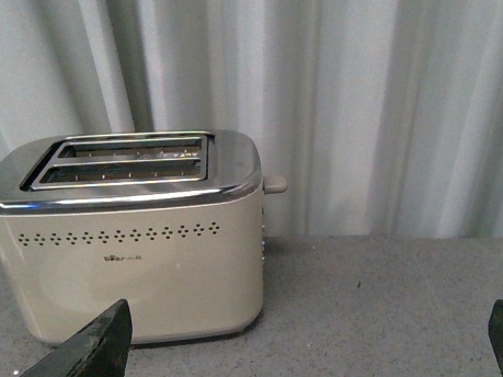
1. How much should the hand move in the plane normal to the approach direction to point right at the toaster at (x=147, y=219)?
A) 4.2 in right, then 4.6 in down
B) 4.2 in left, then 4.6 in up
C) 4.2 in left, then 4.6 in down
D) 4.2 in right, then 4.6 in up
C) 4.2 in left, then 4.6 in down
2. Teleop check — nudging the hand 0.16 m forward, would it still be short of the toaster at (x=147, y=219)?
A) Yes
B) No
A) Yes
